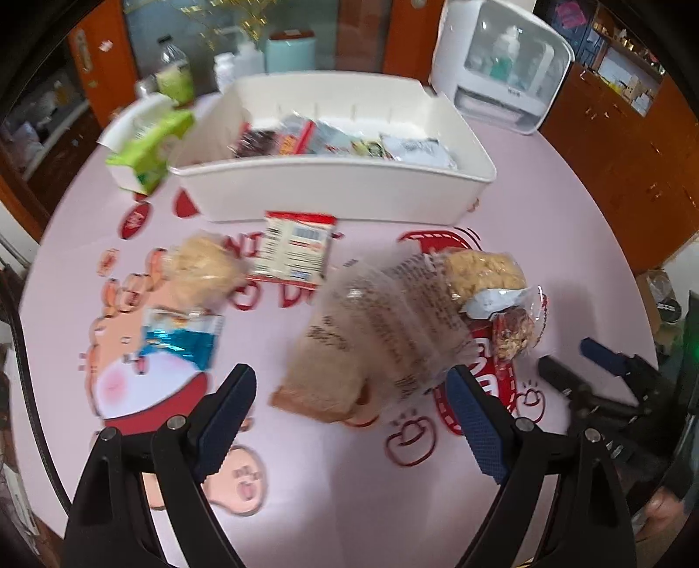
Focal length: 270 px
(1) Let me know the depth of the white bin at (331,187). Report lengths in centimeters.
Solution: 22.8 centimetres
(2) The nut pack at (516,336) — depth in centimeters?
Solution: 19.9 centimetres
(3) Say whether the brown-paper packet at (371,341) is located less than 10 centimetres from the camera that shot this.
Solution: no
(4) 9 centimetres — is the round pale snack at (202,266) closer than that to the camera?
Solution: no
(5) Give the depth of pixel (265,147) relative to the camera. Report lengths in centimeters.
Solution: 24.6 centimetres
